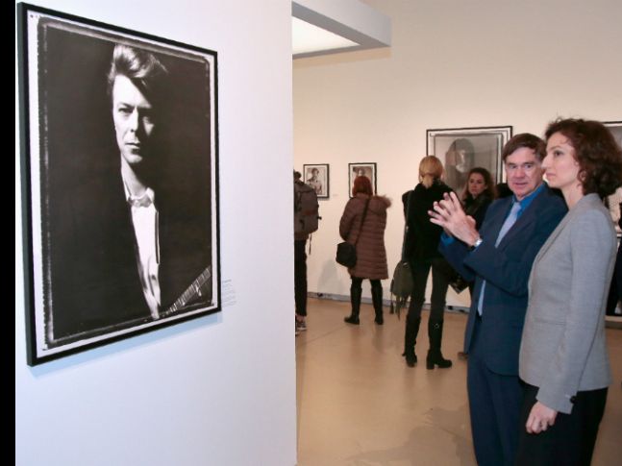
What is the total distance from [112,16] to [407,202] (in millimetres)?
4988

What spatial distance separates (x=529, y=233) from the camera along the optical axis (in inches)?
111

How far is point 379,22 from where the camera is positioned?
4.90 metres

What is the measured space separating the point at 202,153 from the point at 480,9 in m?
7.27

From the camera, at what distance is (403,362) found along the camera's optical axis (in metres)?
6.49

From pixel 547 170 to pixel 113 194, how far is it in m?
1.85

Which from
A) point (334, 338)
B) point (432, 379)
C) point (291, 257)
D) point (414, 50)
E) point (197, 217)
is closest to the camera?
point (197, 217)

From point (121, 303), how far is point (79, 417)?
1.57 ft

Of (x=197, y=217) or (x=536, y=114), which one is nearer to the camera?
(x=197, y=217)

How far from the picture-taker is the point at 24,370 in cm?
209

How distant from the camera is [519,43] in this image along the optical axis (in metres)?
8.32

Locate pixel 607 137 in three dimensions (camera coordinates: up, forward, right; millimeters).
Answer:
(412, 2442, 1282)

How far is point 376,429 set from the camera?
467 centimetres

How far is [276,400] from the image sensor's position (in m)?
3.55

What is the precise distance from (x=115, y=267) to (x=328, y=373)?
13.6 ft

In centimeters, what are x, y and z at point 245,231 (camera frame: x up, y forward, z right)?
(1, 319, -36)

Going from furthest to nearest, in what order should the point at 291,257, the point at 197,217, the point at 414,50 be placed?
the point at 414,50 > the point at 291,257 > the point at 197,217

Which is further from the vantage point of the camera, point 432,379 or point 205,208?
point 432,379

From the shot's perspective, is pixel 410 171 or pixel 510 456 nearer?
pixel 510 456

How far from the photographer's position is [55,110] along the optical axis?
2.08 metres

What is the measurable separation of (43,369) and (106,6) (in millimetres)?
1454

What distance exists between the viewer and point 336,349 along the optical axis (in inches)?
278

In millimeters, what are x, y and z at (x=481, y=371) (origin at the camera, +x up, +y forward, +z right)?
(-758, 3104, 931)
